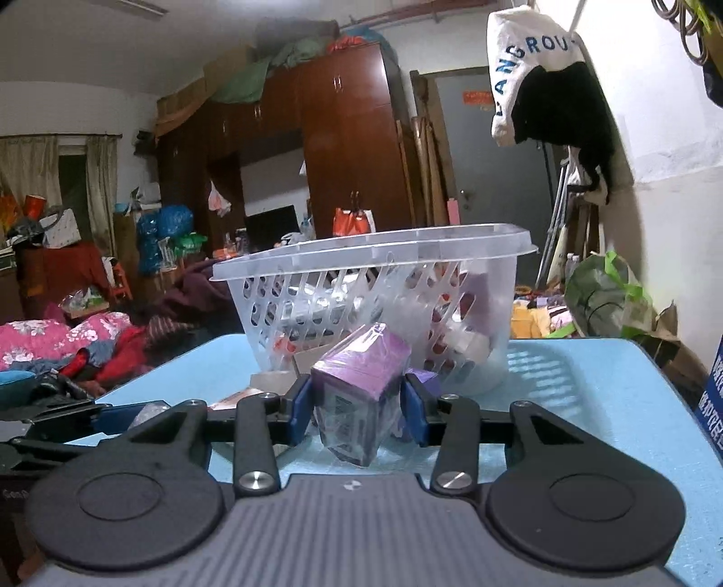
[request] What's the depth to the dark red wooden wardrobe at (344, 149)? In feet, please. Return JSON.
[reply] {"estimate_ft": 7.8}
